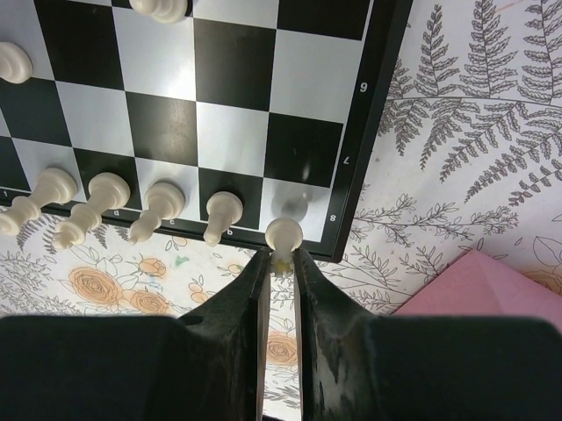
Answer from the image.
**I'm trying to tell which is farther from the camera, the surface at x=474, y=94 or the surface at x=171, y=177.**
the surface at x=171, y=177

**I'm trying to tell which is farther from the camera, the surface at x=38, y=227 or the surface at x=228, y=116.**
the surface at x=38, y=227

**Depth of the surface at x=489, y=193 from the viewer in inches?**
6.7 inches

**Work out how far the surface at x=298, y=231 is from the camera's viewpoint. Give it in inches.**
6.3 inches

